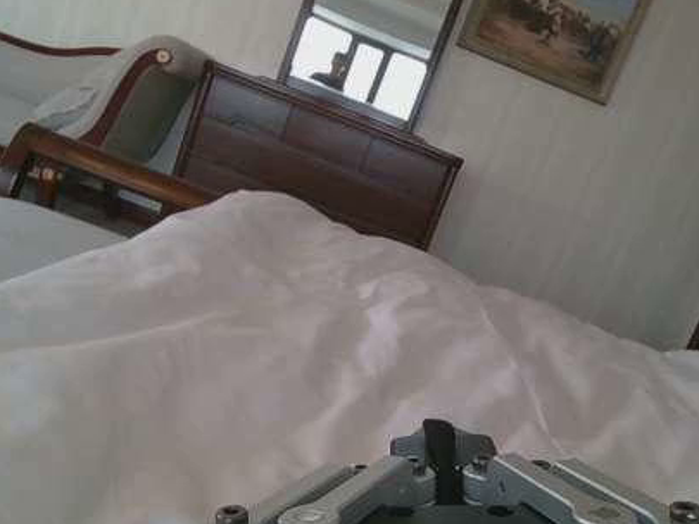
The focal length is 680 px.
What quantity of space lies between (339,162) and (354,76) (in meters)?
0.616

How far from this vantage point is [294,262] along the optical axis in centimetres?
102.0

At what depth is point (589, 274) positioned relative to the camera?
350.5 centimetres

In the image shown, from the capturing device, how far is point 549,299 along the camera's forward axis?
11.598ft

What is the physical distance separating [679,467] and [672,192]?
309.2 centimetres

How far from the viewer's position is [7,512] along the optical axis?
275 millimetres

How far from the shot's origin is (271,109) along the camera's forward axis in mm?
2937

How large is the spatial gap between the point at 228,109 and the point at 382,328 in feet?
7.673

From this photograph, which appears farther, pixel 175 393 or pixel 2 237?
pixel 2 237

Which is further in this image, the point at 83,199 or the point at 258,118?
the point at 83,199

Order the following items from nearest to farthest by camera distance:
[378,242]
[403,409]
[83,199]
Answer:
[403,409] < [378,242] < [83,199]

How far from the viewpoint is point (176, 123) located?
3.251m

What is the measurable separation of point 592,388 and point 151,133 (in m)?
2.613

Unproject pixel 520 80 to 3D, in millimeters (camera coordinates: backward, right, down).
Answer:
(-3347, 847, -899)

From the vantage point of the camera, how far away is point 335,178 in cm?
296.9

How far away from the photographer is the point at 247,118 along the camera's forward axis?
9.667ft

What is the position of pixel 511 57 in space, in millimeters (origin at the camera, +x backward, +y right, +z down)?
(-3320, 797, -1000)

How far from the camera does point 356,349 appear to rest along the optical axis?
675 mm

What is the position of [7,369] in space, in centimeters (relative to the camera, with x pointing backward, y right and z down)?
(-37.3, -18.1, 5.8)

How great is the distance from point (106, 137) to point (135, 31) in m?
0.887

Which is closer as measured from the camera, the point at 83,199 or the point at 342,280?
the point at 342,280

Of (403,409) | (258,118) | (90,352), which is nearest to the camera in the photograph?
(90,352)

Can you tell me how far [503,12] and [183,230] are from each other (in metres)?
2.882
